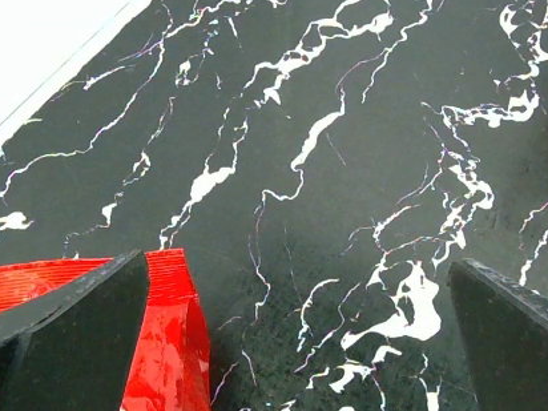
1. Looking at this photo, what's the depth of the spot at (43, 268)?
0.209 m
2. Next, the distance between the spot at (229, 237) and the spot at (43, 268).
0.089 m
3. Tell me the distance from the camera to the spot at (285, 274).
0.255 m
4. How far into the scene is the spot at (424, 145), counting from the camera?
0.292 m
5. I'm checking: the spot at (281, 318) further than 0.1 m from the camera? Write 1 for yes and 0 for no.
1
